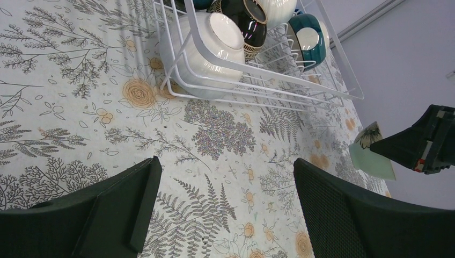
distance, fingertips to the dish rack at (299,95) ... 10.3 inches.
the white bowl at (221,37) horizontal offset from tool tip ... 0.2 inches left.
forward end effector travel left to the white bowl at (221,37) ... 6.8 inches.
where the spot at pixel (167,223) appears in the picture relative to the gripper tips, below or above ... Below.
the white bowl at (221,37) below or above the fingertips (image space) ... Above.
